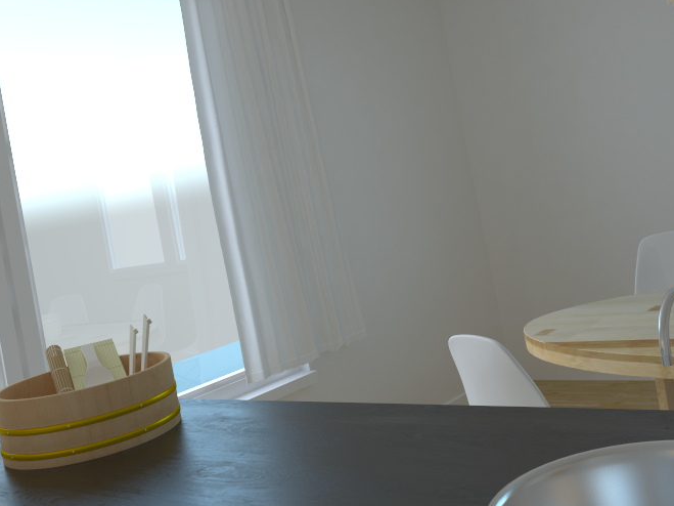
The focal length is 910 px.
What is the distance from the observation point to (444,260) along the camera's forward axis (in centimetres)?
525

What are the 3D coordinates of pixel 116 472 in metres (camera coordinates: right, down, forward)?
(-0.40, 0.40, 1.71)

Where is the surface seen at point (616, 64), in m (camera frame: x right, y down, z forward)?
(1.52, -1.02, 4.83)

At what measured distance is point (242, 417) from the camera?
194cm

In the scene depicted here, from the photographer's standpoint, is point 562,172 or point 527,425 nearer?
point 527,425

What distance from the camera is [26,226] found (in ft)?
11.2

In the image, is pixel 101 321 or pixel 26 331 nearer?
pixel 26 331

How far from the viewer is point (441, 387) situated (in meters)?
5.11

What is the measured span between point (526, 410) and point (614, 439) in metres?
0.25

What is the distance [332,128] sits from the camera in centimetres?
462

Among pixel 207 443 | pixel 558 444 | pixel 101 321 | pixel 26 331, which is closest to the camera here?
pixel 558 444

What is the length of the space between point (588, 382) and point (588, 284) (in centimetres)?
56

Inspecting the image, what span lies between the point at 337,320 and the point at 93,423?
2.54 meters

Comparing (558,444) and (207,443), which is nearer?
(558,444)

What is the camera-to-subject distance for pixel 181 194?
3.98 metres

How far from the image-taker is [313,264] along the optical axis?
4299mm

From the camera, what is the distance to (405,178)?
16.6ft

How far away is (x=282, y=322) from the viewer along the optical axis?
408cm

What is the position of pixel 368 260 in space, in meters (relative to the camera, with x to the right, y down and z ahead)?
(0.17, 0.04, 4.74)

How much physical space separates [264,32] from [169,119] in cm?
66

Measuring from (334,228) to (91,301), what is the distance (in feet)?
4.29

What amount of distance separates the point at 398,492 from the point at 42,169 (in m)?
2.57

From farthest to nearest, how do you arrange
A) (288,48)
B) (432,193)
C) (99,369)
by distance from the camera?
(432,193), (288,48), (99,369)
